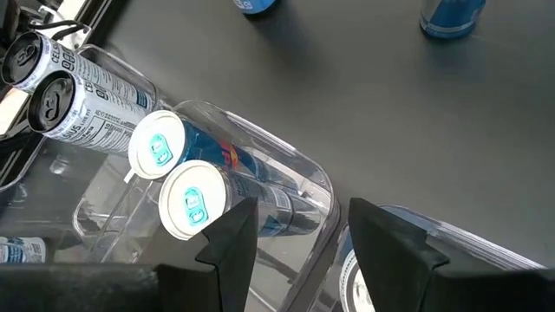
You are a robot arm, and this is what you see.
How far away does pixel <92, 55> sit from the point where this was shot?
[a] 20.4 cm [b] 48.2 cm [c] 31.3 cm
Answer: b
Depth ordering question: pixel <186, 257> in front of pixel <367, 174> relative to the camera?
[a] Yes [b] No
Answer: a
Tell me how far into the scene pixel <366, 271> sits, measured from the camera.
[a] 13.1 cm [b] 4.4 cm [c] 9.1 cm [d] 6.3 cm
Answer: c
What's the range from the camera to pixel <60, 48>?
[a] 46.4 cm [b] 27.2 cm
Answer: b
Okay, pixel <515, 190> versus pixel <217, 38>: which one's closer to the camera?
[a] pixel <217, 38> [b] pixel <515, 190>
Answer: b
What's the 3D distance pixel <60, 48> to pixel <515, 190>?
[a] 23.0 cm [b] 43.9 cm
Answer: b
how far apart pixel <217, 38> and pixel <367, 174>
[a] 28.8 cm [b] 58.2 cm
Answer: a
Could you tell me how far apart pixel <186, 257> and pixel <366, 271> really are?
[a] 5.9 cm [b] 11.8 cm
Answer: a
